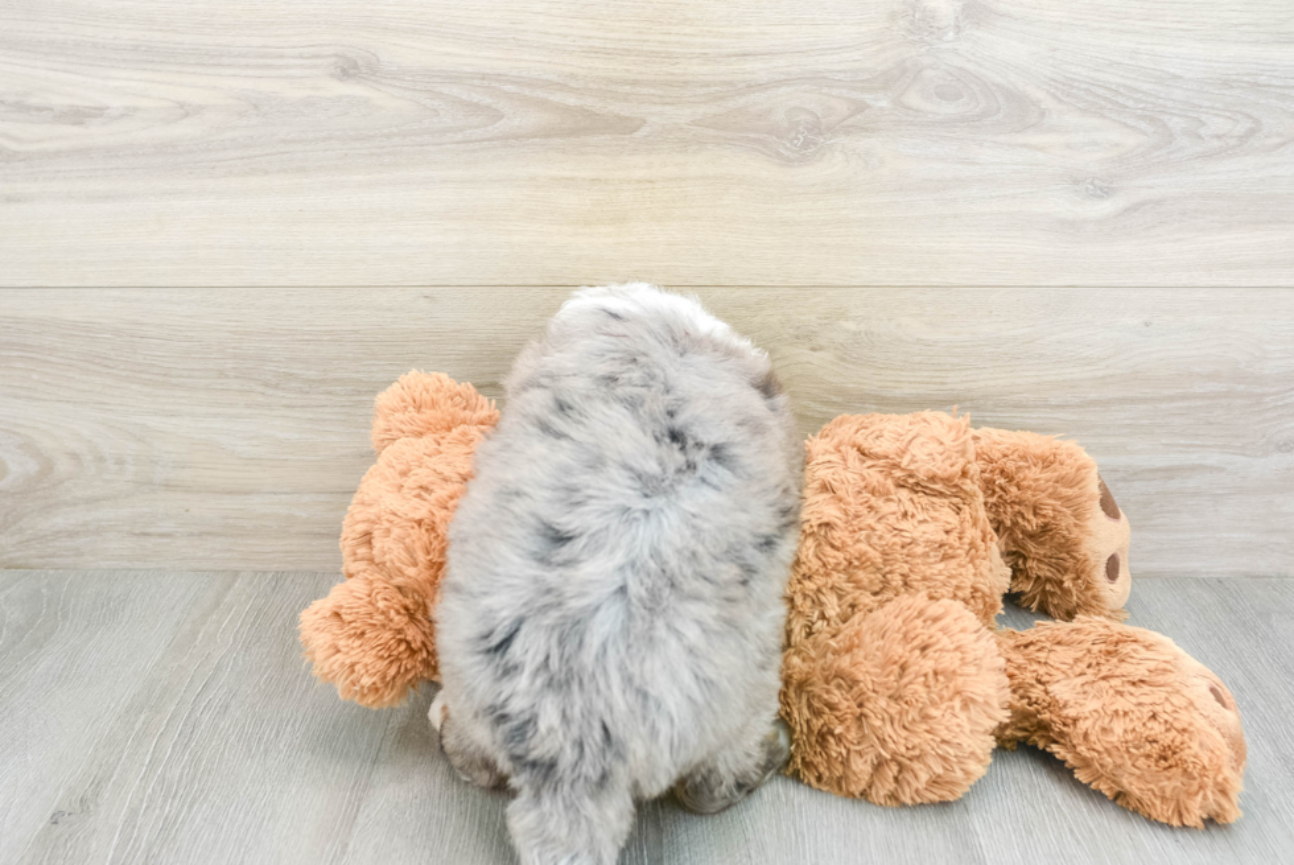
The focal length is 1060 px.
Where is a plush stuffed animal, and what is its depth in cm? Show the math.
Location: (862, 610)
Edges: (347, 518), (1225, 690)
Apparent span = sqrt((1225 - 347)**2 + (690 - 518)**2) = 895 px
Real span ~ 44.0 cm
Depth = focal length * real span / apparent span = 1060 * 44.0 / 895 = 52.1 cm
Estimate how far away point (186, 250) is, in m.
0.62
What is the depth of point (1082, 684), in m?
0.52
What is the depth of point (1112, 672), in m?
0.51
